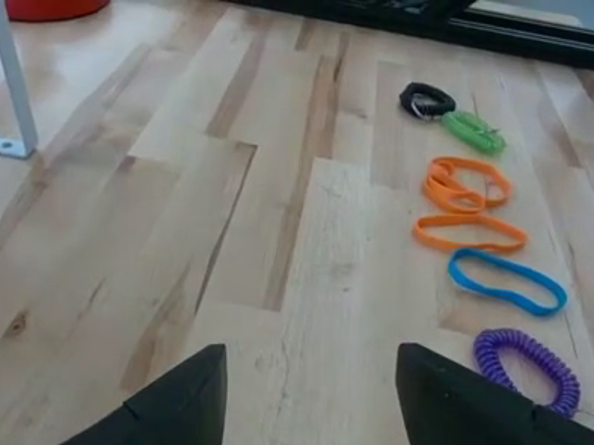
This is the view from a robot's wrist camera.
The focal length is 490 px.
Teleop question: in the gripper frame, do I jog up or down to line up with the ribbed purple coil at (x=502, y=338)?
Down
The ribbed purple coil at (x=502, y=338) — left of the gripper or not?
No
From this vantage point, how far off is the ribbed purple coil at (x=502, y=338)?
Approximately 26.3 cm
